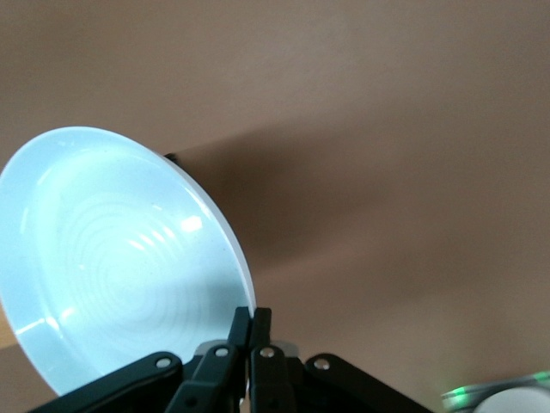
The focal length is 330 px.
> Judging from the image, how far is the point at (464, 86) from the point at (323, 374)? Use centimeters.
45
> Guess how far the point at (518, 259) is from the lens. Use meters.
0.50
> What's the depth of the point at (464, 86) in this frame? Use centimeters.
43
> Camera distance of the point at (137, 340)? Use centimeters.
21
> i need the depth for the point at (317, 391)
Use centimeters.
11
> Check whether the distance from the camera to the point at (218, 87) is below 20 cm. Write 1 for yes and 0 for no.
0
